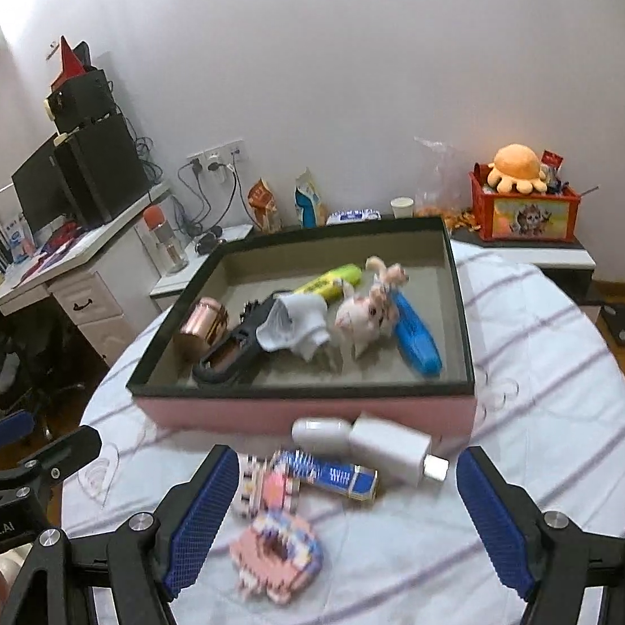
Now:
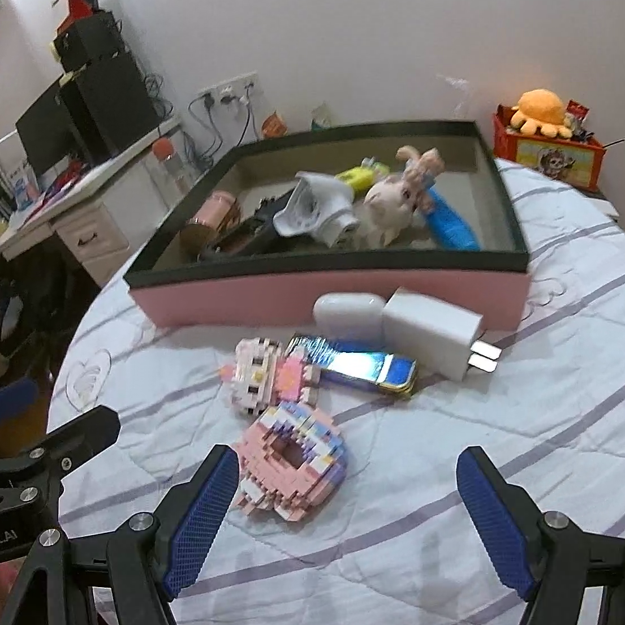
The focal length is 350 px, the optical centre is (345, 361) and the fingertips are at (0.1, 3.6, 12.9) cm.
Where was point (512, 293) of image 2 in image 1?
[461, 412]
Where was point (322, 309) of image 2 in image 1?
[298, 433]
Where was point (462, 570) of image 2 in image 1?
out of view
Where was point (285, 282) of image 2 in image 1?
[267, 406]
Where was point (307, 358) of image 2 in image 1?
[289, 470]
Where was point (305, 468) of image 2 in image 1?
[289, 564]
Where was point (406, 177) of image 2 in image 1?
[372, 295]
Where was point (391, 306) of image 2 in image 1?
[356, 431]
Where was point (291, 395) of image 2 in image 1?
[276, 504]
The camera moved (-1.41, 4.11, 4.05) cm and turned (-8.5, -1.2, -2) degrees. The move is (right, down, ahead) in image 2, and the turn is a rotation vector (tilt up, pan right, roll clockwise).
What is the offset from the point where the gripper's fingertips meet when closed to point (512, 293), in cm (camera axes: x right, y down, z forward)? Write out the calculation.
Same point in image 1: (461, 412)
Lens distortion: too large to triangulate
Depth by eye ≈ 17.8 cm
Right of the camera ≈ 9.4 cm
Down from the camera ≈ -3.8 cm
From the fingertips = (right, down, depth) - fingertips = (9.4, -3.8, 17.8) - (0.1, 3.6, 12.9) = (9.3, -7.4, 4.9) cm
Between the fingers? no
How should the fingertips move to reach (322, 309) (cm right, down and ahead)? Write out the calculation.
Same point in image 1: (298, 433)
Lens distortion: small
Corrected for the turn = (298, 433) rotated by (8.5, 1.2, 2) degrees = (305, 378)
Disparity in y = 378 - 309 = 69 px
Pixels from centre = 378 - 361 = 17 px
Depth = (focal length × move down - pixels from centre × move ahead) / disparity = (350 × 4.11 - 17 × 4.05) / 69 = (1438.5 - 68.85) / 69 = 1369.65 / 69 = 19.9 cm
Right of the camera = (x - centre x) × depth / focal length = (322 - 345) × 19.9 / 350 = -1.3 cm
Down from the camera = (y - centre y) × depth / focal length = (309 - 361) × 19.9 / 350 = -3.0 cm
From the fingertips = (right, down, depth) - fingertips = (-1.3, -3.0, 19.9) - (0.1, 3.6, 12.9) = (-1.4, -6.6, 7.0) cm
Between the fingers? no
